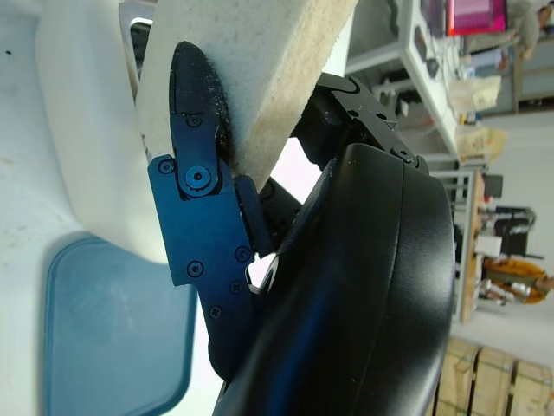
So is the point at (x=117, y=343) further from the camera than 19in, would you say? (Y/N)

N

How far is the point at (x=450, y=33) from me, looking through this camera in inches? Roughly is fine.

about 52in

So how far away from us is the point at (x=228, y=203) in this picture in inches? Roughly is fine.

about 3in

If I'm looking through this camera, how far away is the point at (x=106, y=298) in inches? Roughly is fine.

about 12in

